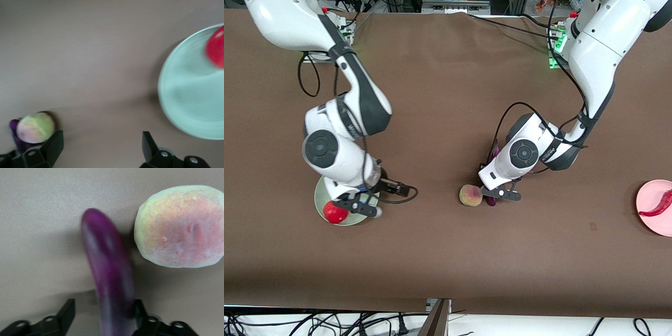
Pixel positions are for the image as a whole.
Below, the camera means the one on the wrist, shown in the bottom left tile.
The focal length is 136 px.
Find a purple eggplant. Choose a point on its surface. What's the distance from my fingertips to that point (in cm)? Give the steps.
Where the fingertips would meet: at (104, 304), depth ≈ 16.4 cm
Purple eggplant: at (109, 283), depth ≈ 12.0 cm
Forward = object depth − fingertip depth = 12.0 − 16.4 = -4.4 cm
Right of the fingertips ≈ 0.7 cm
Down from the fingertips ≈ -3.5 cm
Total distance = √(forward² + right² + down²) = √((-4.4)² + 0.7² + (-3.5)²) = 5.7 cm
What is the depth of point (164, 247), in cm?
11.1
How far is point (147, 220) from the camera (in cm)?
11.2
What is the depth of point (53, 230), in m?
0.14
